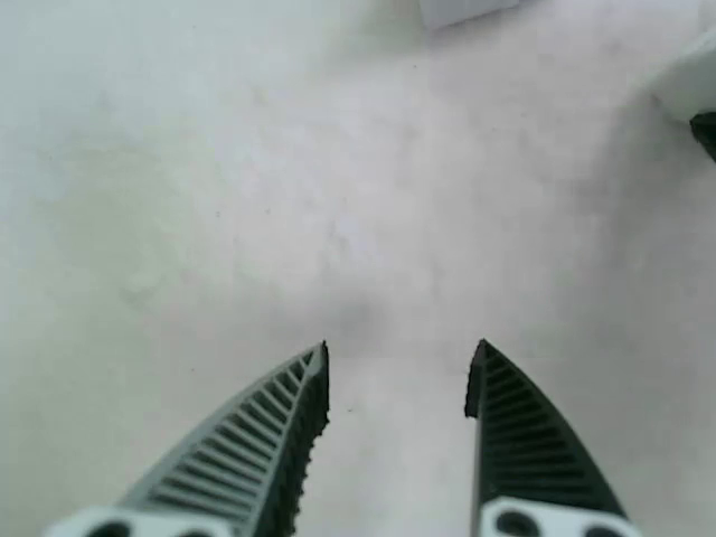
From where the picture was taken, point 58,125 is about 195mm away.
From where the picture was taken, point 380,331 is about 168mm away.
From where the picture was taken, point 699,76 is about 158mm away.
From where the picture was taken, point 238,65 is about 185mm away.
From where the picture was taken, point 355,308 is about 170mm away.
From where the picture was taken, point 623,56 is about 164mm away.
